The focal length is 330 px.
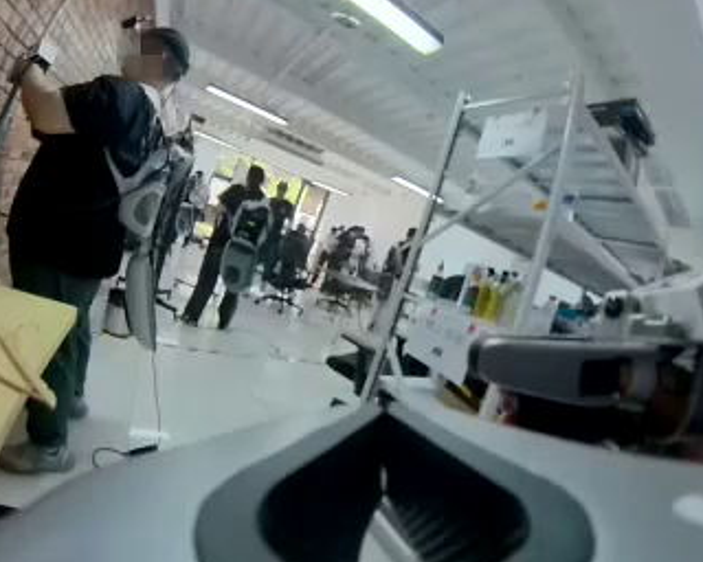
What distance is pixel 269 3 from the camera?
2.070 metres

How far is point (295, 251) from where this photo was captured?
4.096m

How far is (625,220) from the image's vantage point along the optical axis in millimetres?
1677

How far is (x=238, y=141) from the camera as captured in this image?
165.56 inches

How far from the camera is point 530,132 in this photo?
1056 mm

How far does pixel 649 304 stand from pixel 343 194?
464.1 centimetres

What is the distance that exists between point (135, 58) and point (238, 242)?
7.128ft

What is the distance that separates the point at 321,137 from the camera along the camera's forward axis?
4232mm

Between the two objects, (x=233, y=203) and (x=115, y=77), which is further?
(x=233, y=203)

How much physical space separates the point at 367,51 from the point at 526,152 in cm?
211.1

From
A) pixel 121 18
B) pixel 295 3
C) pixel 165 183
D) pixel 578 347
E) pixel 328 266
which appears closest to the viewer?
pixel 578 347

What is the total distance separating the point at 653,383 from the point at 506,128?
1.307m

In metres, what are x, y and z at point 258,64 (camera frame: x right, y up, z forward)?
(-1.078, 2.386, 3.201)

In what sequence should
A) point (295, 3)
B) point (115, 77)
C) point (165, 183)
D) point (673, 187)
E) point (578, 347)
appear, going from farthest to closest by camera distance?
1. point (673, 187)
2. point (295, 3)
3. point (165, 183)
4. point (115, 77)
5. point (578, 347)

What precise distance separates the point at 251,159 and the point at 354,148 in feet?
4.706

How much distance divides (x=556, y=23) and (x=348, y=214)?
3.550 metres

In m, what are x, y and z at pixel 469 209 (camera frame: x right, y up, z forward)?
(0.466, 0.281, 1.244)

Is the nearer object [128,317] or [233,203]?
[128,317]

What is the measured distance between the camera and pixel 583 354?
133mm

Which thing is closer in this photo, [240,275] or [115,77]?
[115,77]

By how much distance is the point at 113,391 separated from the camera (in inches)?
63.76

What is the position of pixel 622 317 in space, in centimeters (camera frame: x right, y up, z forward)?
(18.1, -2.8, 18.4)

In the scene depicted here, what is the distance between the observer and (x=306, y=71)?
10.553 ft
